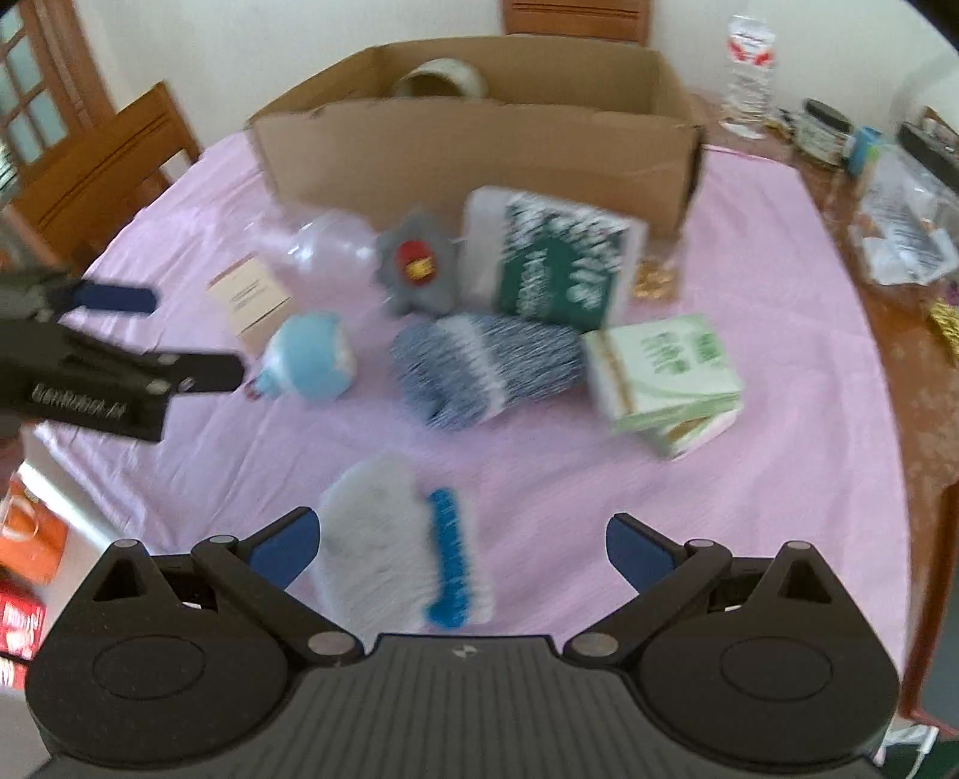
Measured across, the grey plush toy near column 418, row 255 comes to 3.6 cm.
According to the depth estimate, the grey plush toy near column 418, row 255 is 19.0 cm from the camera.
